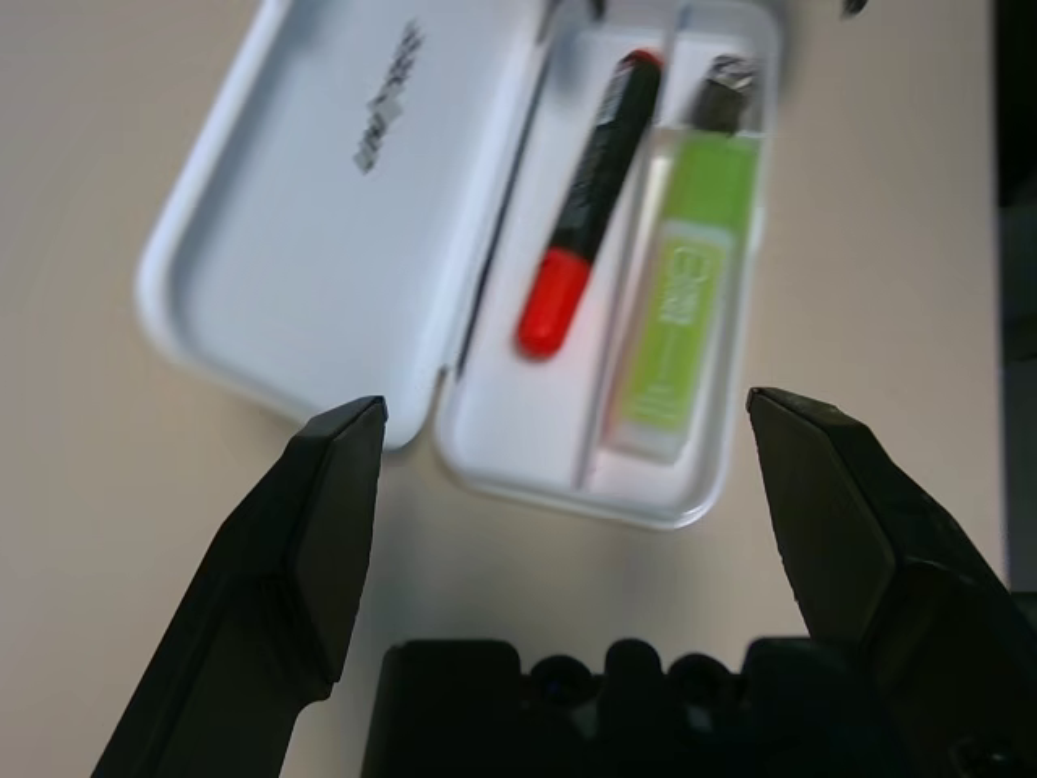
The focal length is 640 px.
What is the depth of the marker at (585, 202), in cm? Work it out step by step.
Actual size ≈ 1.5 cm
Opposite edges: (568, 195), (610, 212)
Apparent size = √((610 - 568)² + (212 - 195)²) = 45 px
Distance = focal length · actual size / apparent size = 640 · 1.5 / 45 = 21.3 cm
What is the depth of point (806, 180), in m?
0.221
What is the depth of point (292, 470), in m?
0.091
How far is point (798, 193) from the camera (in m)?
0.219
